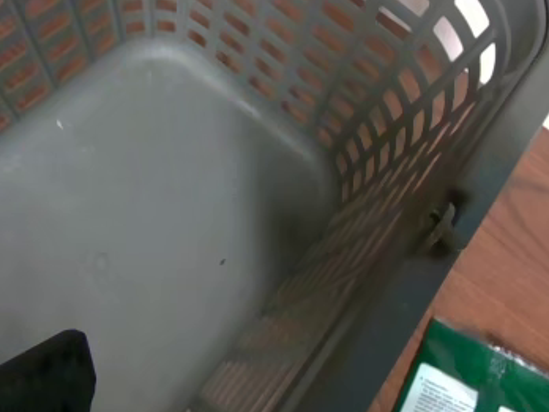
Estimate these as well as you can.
Question: Is the grey plastic lattice basket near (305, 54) less than 0.62 metres from where the fingers end? Write 1 for yes and 0 for no.
Answer: 1

